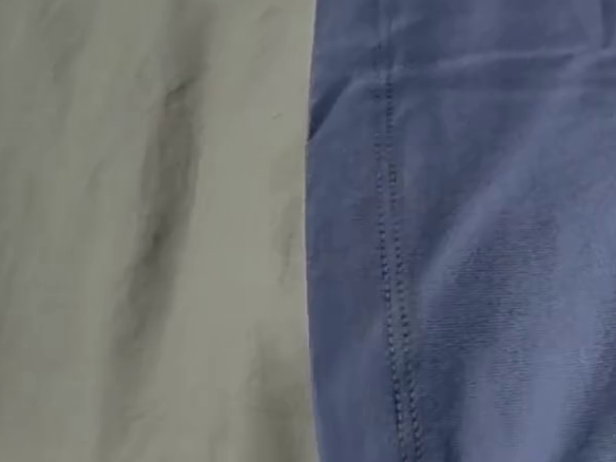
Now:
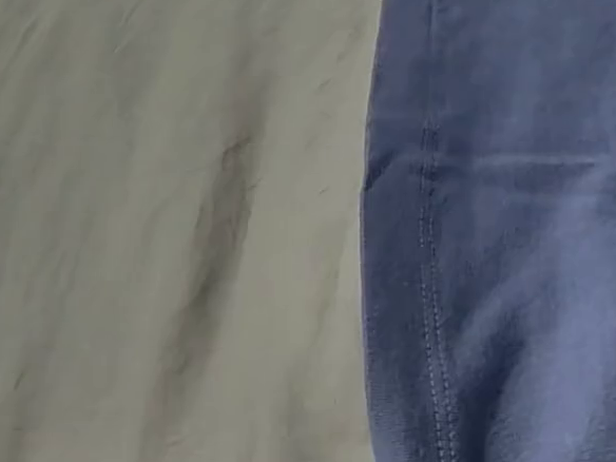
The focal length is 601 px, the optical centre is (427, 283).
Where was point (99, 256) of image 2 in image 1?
[43, 226]
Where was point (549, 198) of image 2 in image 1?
[526, 94]
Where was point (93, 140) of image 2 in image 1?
[29, 109]
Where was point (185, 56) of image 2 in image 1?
[119, 10]
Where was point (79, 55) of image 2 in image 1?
[11, 30]
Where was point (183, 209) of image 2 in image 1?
[127, 162]
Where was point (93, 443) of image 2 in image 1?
[53, 429]
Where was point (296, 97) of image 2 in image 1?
[239, 29]
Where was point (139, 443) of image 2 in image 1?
[102, 422]
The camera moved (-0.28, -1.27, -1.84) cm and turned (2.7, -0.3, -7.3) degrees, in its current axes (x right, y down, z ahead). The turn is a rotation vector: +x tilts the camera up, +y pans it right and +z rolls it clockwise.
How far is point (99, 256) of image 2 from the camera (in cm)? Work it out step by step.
Match in image 1: (43, 226)
Lens distortion: too large to triangulate
Estimated depth: about 15.1 cm
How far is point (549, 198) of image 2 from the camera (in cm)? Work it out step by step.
Match in image 1: (526, 94)
Lens distortion: too large to triangulate
Estimated depth: about 16.4 cm
